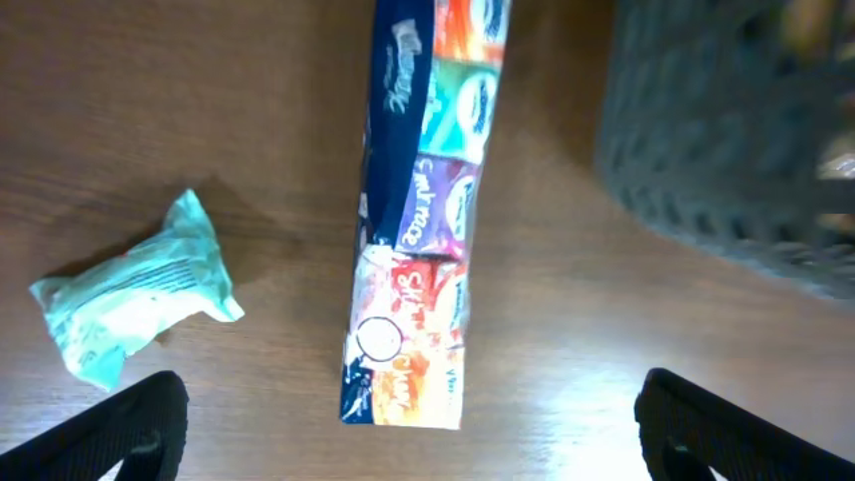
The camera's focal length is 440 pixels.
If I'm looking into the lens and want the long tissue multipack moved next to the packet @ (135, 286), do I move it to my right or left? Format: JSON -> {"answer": "right"}
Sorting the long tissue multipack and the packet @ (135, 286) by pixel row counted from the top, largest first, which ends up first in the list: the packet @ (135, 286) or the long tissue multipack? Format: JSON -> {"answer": "the packet"}
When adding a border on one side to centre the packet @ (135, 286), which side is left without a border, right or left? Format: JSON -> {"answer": "right"}
